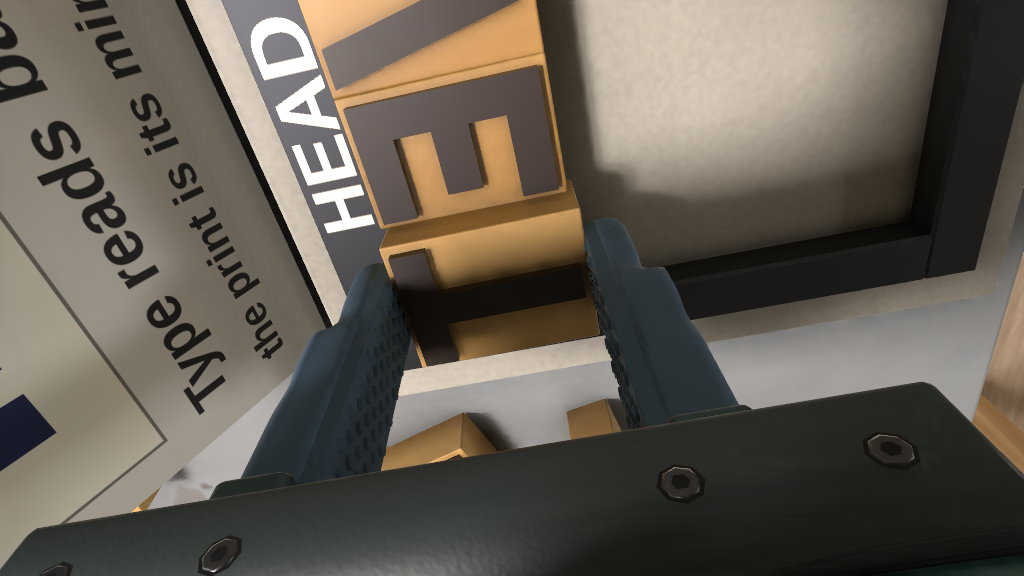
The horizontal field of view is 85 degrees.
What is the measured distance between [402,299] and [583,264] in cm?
4.7

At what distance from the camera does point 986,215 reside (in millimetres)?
160

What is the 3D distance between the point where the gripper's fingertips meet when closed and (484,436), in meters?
0.12

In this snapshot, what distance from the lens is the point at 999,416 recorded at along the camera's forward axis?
3.848 ft

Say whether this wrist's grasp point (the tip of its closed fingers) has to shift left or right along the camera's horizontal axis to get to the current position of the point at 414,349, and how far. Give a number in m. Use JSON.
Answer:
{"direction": "left", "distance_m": 0.027}

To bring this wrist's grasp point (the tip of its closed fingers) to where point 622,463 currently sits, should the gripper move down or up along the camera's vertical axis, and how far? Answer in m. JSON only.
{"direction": "down", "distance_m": 0.023}

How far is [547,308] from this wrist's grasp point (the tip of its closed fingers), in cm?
1.8

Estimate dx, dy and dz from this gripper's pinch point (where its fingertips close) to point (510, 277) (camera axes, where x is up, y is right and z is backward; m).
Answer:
(-0.001, 0.004, 0.011)

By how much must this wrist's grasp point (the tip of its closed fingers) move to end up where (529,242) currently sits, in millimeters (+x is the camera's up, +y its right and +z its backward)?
(7, 9, 15)

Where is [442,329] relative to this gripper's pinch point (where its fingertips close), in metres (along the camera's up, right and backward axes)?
(-0.015, -0.013, 0.006)

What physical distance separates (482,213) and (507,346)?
1.46 inches

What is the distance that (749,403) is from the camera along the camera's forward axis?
0.24 metres

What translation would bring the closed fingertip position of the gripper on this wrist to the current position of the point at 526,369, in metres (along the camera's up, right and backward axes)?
(-0.033, 0.010, -0.047)

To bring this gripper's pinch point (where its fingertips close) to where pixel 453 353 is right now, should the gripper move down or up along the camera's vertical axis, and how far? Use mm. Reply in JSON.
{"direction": "down", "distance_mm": 22}

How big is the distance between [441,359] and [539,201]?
50 mm

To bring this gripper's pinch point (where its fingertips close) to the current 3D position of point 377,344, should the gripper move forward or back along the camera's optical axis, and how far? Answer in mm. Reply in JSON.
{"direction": "back", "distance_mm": 28}

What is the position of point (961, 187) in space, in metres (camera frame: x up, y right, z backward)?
(0.028, 0.124, -0.156)

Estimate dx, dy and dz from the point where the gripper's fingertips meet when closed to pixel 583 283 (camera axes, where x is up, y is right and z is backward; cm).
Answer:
(-0.3, 2.3, 1.2)

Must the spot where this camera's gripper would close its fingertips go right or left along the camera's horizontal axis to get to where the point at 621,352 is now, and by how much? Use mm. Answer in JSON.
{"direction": "right", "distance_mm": 24}

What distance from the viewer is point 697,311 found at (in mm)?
175
